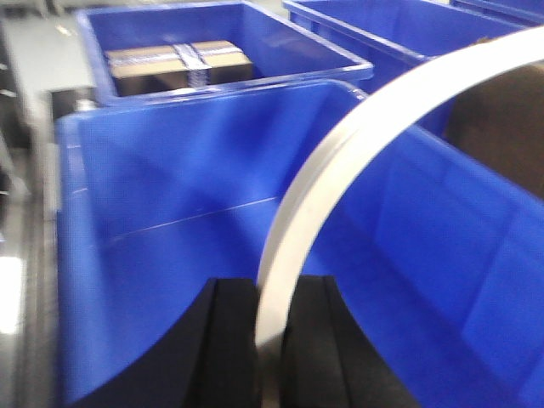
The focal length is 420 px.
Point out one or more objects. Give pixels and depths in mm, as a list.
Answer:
- blue plastic bin [169,196]: 521 mm
- curved white plastic PVC pipe [358,153]: 100 mm

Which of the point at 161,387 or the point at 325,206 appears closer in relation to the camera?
the point at 161,387

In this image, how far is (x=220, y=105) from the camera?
0.491m

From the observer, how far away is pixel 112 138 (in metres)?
0.450

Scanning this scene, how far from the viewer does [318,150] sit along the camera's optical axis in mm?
106

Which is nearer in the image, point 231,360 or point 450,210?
point 231,360

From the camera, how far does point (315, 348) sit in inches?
3.30

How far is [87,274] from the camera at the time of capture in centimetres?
27.2

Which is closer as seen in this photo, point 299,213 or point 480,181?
point 299,213

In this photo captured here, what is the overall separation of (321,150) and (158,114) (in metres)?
0.387

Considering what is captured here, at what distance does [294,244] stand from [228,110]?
1.352ft

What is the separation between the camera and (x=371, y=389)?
0.235ft

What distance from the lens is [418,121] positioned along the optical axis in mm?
583

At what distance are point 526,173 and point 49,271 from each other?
0.545 m

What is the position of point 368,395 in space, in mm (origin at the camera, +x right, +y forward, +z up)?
(18, 70, -35)

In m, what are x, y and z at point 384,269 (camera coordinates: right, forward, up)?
(0.139, 0.477, -0.097)

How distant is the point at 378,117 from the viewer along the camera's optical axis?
9.9 centimetres

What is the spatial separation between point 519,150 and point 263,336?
49.5 centimetres
